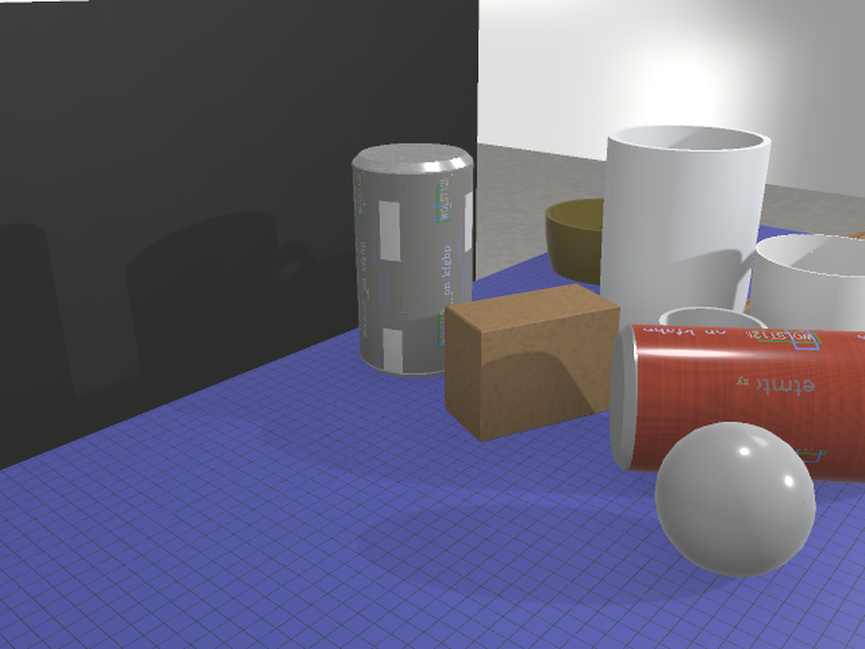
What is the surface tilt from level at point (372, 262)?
About 90 degrees.
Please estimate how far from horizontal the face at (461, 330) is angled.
About 90 degrees.
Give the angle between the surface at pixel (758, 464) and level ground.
About 34 degrees.
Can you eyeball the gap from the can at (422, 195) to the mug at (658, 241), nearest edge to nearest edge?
About 9.6 cm.
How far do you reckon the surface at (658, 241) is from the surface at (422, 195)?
About 15.2 cm.
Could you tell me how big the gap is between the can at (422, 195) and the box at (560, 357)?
About 3.6 cm.
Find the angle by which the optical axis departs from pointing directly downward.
About 68 degrees.
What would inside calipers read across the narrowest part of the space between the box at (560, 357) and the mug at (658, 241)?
About 7.5 cm.
